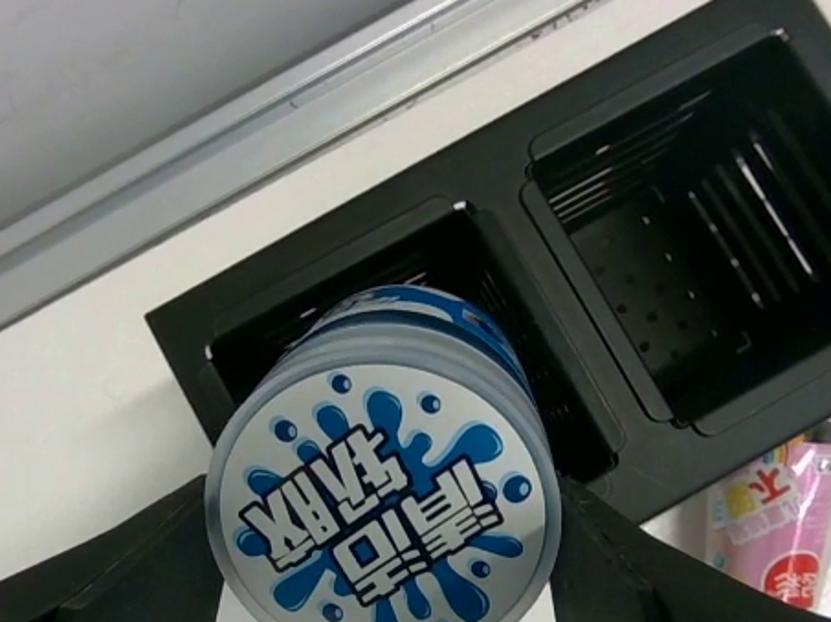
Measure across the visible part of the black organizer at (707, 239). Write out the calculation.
Physical size ≈ 10.4 cm
Opposite edges: (474, 134), (677, 500)
Size in pixels = √((677 - 474)² + (500 - 134)²) = 419 px
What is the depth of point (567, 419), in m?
0.187
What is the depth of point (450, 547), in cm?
12.7
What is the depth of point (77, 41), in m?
0.287
